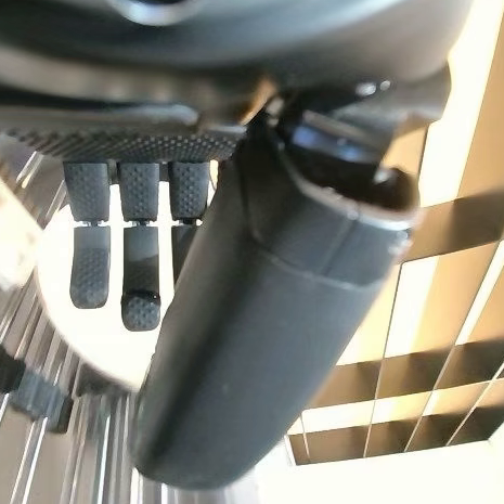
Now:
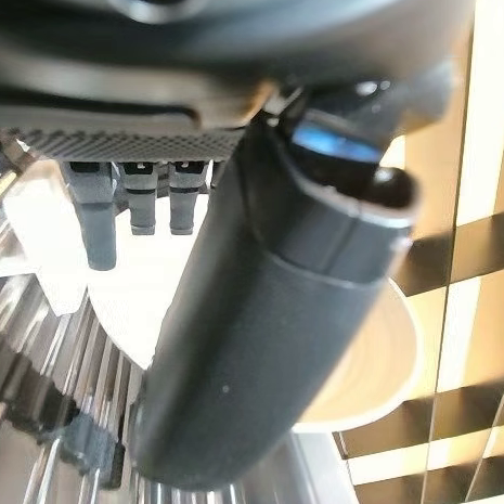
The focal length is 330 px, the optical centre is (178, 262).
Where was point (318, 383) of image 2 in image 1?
on the gripper
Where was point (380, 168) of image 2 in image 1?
on the gripper
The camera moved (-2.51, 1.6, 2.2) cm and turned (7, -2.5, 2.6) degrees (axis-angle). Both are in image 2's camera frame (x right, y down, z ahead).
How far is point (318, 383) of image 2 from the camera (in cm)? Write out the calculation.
Same point in image 1: it moves with the camera, so can't triangulate
Depth ≈ 6.2 cm
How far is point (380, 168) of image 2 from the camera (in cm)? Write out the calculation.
Same point in image 1: it moves with the camera, so can't triangulate
Depth ≈ 5.6 cm
